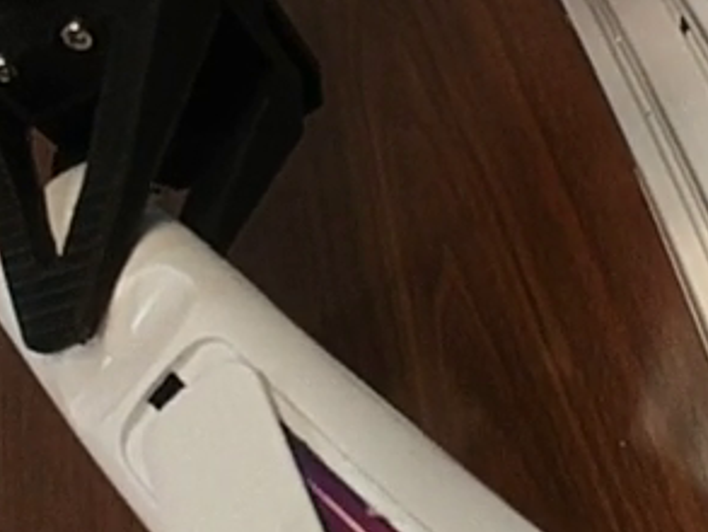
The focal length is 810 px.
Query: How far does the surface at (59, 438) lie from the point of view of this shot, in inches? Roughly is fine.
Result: About 17 inches
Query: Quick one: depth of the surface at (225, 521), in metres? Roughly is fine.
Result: About 0.12 metres
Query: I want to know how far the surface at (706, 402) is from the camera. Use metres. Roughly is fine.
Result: About 0.25 metres
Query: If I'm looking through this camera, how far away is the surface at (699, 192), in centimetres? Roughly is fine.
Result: About 28 centimetres
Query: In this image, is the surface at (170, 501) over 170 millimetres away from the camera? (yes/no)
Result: No
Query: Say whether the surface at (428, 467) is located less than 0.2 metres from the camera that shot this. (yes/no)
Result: Yes
